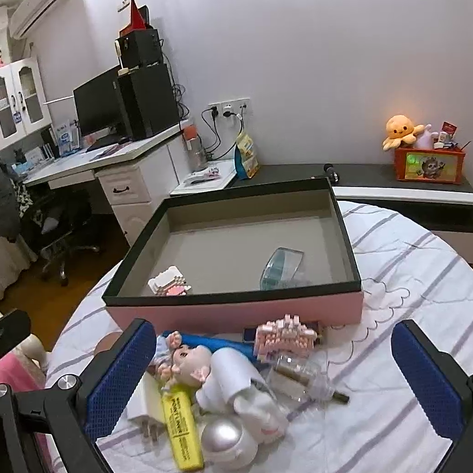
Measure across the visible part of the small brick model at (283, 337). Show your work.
Real span ≈ 5.2 cm
Endpoints: (255, 340), (317, 334)
Apparent span = √((317 − 255)² + (340 − 334)²) = 62 px
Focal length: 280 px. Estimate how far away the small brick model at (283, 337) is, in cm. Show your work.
Distance from the camera = focal length × real span / apparent span = 280 × 5.2 / 62 = 23.5 cm
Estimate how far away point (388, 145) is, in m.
1.136
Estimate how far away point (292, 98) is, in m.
1.283
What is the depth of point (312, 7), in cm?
97.1
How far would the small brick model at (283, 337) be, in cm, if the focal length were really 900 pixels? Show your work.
Distance from the camera = focal length × real span / apparent span = 900 × 5.2 / 62 = 75.5 cm
